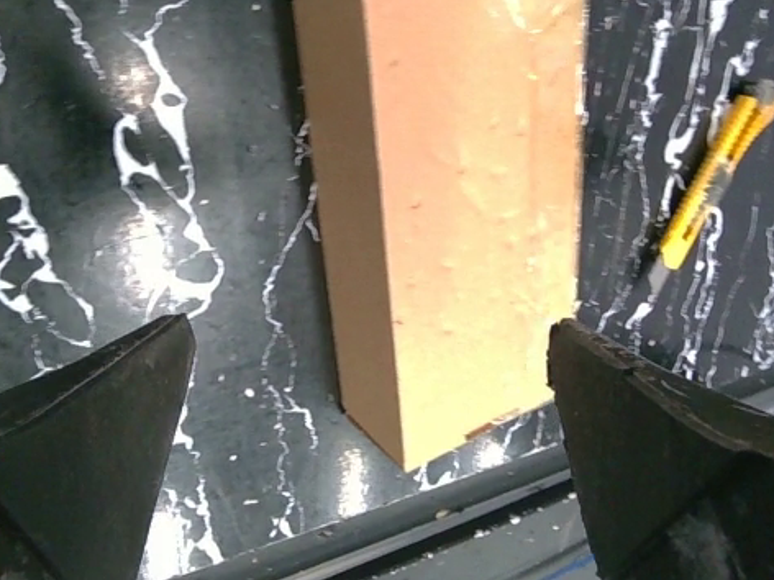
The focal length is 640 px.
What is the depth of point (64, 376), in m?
0.102
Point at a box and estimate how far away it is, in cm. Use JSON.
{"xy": [443, 76], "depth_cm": 20.8}
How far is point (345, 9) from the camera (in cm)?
19.5
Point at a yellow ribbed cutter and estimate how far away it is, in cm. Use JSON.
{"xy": [756, 107], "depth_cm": 38.0}
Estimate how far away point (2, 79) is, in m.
0.188
